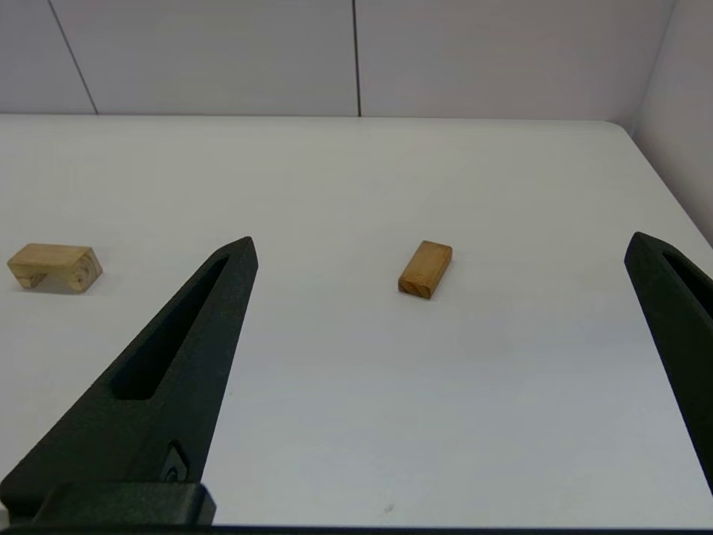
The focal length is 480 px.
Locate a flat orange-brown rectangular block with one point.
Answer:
(425, 268)

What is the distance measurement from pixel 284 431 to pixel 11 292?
0.272m

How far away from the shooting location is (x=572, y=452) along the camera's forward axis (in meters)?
0.265

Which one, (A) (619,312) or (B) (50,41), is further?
(B) (50,41)

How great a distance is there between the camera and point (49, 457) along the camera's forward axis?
69 millimetres

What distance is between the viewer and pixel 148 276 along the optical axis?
1.358ft

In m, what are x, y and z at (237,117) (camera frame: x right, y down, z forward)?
(-0.164, -0.208, 0.680)

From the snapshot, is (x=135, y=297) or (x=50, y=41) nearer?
(x=135, y=297)

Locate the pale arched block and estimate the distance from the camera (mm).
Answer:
(56, 266), 391 mm

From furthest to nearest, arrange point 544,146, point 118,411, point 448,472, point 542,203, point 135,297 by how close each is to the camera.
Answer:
point 544,146 > point 542,203 > point 135,297 > point 448,472 > point 118,411

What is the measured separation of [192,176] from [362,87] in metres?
0.242

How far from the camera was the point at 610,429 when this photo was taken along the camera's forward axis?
0.899 ft

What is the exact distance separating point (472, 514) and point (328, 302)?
0.611 feet

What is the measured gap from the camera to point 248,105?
65.5 centimetres

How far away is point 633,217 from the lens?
1.474 ft

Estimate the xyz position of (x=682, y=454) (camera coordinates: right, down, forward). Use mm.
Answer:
(187, 108, 259)

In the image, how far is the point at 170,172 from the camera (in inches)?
22.10

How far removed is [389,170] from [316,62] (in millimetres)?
182

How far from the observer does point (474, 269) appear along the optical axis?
398 millimetres
